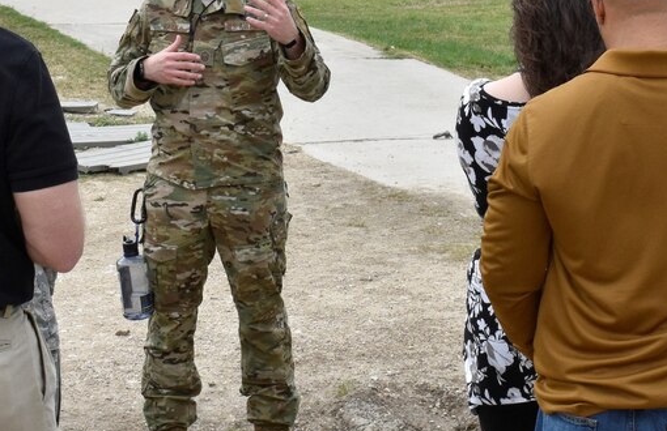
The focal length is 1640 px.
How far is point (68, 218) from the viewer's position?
9.65 feet

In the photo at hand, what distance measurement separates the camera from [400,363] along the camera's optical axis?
6365 mm

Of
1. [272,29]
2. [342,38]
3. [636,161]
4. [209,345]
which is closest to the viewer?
[636,161]

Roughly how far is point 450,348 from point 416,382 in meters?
0.40

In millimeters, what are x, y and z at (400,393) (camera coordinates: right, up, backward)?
(248, -660, -6066)

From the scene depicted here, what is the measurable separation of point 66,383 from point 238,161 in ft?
5.08

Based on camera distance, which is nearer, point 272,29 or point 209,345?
point 272,29

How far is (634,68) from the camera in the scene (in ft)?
9.50

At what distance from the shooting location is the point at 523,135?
2.94 m

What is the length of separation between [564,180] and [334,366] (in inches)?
139

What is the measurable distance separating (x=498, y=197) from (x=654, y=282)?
31 cm

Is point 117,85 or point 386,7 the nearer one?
point 117,85

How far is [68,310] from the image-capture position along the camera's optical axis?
708cm

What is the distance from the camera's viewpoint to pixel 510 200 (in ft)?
9.75

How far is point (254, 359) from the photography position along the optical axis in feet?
17.4

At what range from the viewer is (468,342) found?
3.81m

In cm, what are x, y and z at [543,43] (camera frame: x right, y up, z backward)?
(44, 36, -354)

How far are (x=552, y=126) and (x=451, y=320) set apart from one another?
158 inches

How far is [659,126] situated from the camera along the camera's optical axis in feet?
9.42

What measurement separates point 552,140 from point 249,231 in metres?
2.32

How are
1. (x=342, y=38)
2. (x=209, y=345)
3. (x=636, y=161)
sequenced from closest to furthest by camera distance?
(x=636, y=161), (x=209, y=345), (x=342, y=38)

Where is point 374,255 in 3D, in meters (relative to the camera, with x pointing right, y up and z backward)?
(0.20, -0.19, -7.91)

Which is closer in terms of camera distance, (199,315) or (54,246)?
(54,246)
